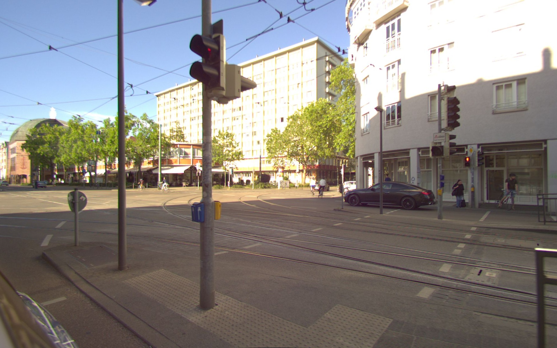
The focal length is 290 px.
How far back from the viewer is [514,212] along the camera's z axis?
1431cm

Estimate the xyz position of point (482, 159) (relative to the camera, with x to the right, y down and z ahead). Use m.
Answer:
(11.16, -0.70, 15.47)

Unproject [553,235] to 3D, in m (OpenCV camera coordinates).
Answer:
(7.27, 1.57, 7.52)

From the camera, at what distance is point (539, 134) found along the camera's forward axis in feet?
46.7

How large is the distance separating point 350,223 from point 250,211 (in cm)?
756

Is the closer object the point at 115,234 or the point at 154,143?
the point at 115,234

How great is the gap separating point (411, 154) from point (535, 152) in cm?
655

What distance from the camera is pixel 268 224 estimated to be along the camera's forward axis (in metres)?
11.0

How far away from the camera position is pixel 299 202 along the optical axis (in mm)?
24492

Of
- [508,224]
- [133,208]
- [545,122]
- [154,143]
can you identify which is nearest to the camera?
[508,224]

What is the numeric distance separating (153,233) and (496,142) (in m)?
17.2

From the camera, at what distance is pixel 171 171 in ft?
176

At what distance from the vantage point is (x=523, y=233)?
26.1ft

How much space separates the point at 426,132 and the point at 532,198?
6.91 metres

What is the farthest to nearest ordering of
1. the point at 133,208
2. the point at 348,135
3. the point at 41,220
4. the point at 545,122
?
the point at 348,135, the point at 133,208, the point at 41,220, the point at 545,122

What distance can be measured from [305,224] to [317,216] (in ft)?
9.01

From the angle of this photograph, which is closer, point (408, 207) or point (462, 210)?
point (408, 207)

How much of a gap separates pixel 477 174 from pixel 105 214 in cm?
2168

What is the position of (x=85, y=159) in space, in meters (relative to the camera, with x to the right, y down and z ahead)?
(-42.51, -2.87, 65.25)

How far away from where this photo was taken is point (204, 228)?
10647 millimetres

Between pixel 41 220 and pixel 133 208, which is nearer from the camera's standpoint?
pixel 41 220

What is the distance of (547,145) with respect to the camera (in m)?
14.2

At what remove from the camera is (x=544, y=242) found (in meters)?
6.98
